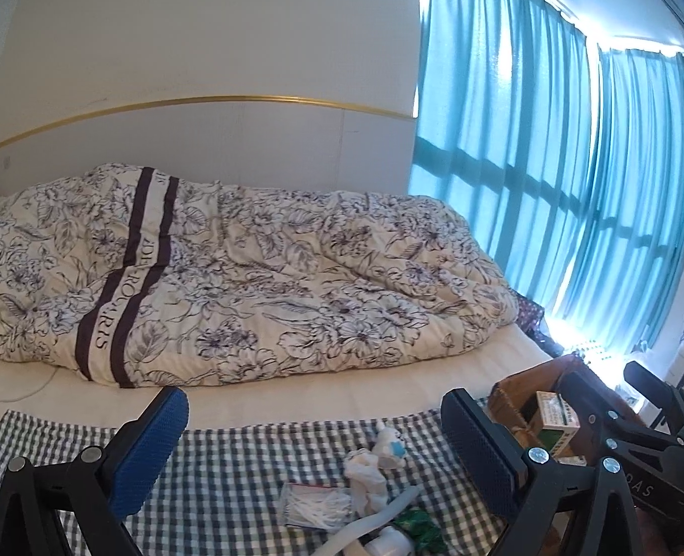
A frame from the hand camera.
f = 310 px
depth to the green-and-white carton near (554, 421) - 351 millimetres
depth to the crumpled white cloth near (365, 474) - 326 millimetres
depth to the tape roll near (384, 554) - 230 millimetres
depth to the floral duvet near (225, 279) - 717 millimetres
depth to pixel (173, 317) - 549 millimetres
depth to the green wrapper near (418, 525) - 271 millimetres
distance camera to pixel (443, 389) - 553 millimetres
